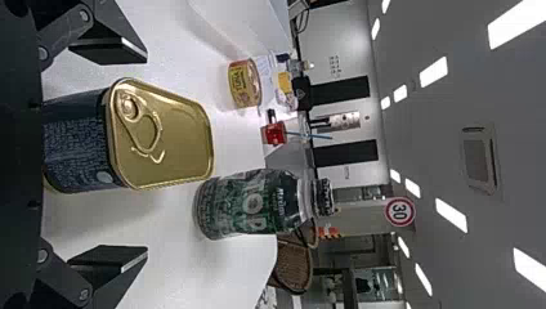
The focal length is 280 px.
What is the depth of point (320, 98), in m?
9.244
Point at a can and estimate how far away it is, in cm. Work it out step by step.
Pixel: (128, 133)
Edges: (125, 79), (129, 187)
Apparent span = sqrt((129 - 125)**2 + (187 - 79)**2) = 108 px
Real span ~ 5.2 cm
Distance from the camera = focal length * real span / apparent span = 280 * 5.2 / 108 = 13.5 cm
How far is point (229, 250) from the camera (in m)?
0.346
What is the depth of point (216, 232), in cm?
26.7
